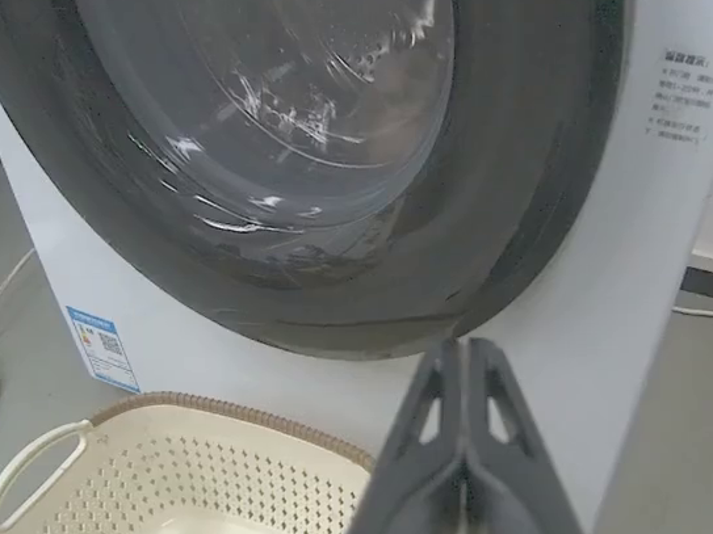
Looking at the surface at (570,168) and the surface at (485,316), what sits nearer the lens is the surface at (570,168).
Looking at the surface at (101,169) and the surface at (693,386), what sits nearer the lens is the surface at (101,169).
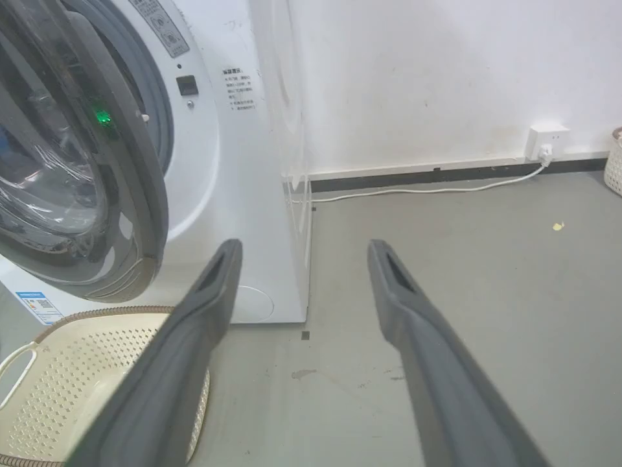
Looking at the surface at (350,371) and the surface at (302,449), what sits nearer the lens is the surface at (302,449).
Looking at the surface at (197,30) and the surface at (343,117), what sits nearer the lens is the surface at (197,30).
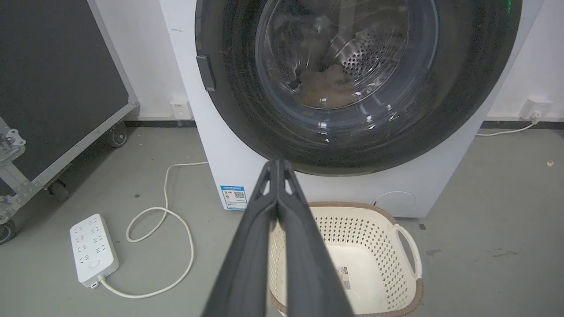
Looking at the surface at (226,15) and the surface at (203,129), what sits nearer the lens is the surface at (226,15).
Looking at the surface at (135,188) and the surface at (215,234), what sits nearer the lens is the surface at (215,234).
